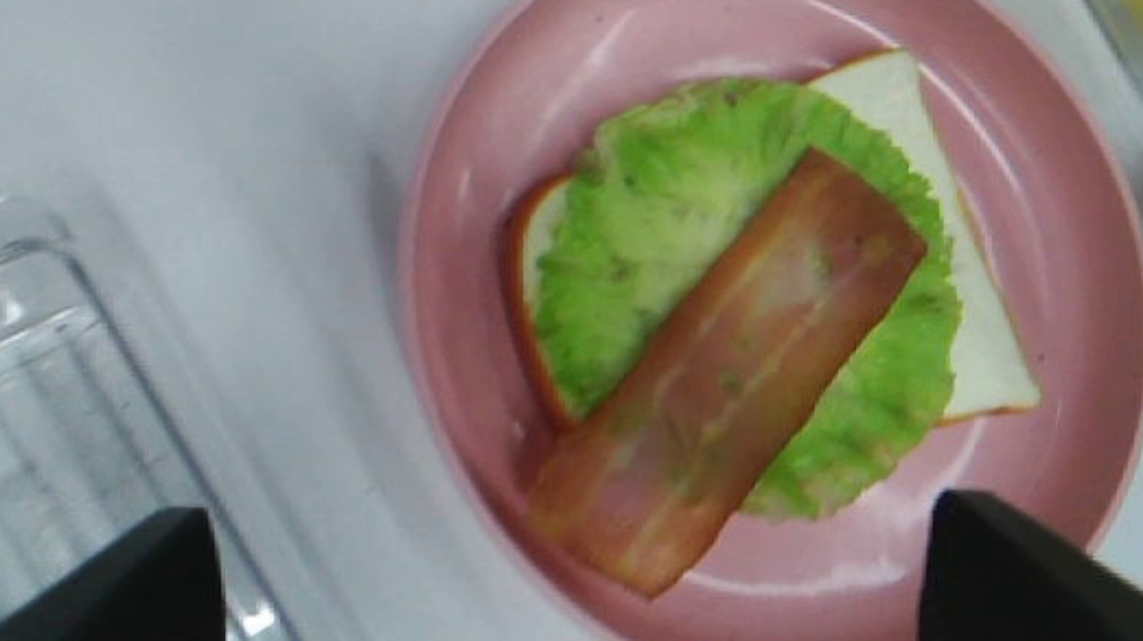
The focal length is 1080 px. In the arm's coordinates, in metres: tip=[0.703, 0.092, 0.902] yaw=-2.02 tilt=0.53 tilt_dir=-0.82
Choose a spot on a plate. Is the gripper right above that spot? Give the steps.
Plate: pixel (798, 607)
Going straight down, the gripper lands at: (421, 487)
Offset right in the picture ≈ 0.102 m
Offset up in the picture ≈ -0.031 m
Picture right, in the arm's axes = (cos(yaw), sin(yaw)) = (cos(-2.02), sin(-2.02)) = (-0.434, -0.901)
Picture up, in the arm's axes = (-sin(yaw), cos(yaw)) = (0.901, -0.434)
Move = offset right · picture right + offset up · picture up = 0.102 · (-0.434, -0.901) + (-0.031) · (0.901, -0.434) = (-0.072, -0.078) m
Target = tip + move = (0.703, 0.092) + (-0.072, -0.078) = (0.631, 0.014) m
Distance to move = √((-0.072)² + (-0.078)²) = 0.106 m
Lined up (within 0.02 m)? 0.106 ≥ 0.02, so no
